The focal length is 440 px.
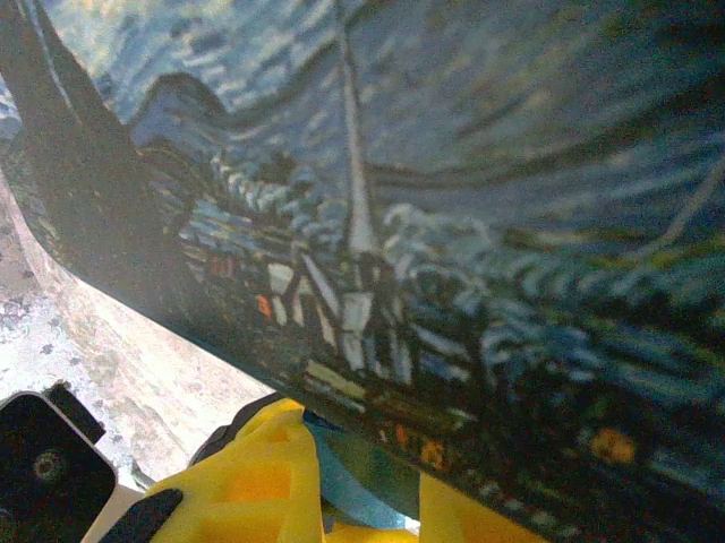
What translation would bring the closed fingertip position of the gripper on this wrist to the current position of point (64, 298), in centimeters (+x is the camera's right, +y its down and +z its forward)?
(-28.4, -1.1, 32.0)

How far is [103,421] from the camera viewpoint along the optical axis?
0.557 m

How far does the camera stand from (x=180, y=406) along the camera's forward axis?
0.327 metres

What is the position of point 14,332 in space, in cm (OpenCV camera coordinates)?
(-39.4, 6.8, 49.3)

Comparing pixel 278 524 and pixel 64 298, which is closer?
pixel 278 524

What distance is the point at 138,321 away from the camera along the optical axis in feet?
1.009

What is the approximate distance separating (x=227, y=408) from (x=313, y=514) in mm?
231

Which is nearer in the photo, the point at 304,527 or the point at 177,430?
the point at 304,527

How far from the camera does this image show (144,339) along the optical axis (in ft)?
1.039

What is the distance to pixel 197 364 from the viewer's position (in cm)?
27.3

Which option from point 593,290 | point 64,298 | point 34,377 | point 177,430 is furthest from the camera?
point 34,377

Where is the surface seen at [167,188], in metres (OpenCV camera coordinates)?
(-0.030, -0.013, 0.068)

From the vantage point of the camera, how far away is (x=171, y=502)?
0.059 meters

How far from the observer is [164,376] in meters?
0.320

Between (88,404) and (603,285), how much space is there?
0.644m

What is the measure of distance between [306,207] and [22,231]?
1.565 ft

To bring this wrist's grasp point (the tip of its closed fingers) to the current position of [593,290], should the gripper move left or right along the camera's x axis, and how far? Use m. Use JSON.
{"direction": "right", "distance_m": 0.020}

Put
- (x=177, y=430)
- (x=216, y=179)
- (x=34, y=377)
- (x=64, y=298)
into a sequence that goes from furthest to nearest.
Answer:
1. (x=34, y=377)
2. (x=64, y=298)
3. (x=177, y=430)
4. (x=216, y=179)

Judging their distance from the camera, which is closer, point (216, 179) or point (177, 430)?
point (216, 179)

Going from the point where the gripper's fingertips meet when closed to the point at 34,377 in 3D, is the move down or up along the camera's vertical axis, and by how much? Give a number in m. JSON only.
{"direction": "down", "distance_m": 0.086}

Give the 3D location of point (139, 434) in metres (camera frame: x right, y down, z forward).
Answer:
(-0.231, 0.168, 0.451)

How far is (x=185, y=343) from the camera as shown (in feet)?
0.884

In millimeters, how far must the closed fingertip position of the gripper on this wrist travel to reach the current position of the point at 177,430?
320

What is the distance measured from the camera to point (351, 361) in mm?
60

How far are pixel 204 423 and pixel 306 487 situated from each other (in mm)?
276

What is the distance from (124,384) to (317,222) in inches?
16.78

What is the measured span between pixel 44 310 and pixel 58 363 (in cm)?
6.6
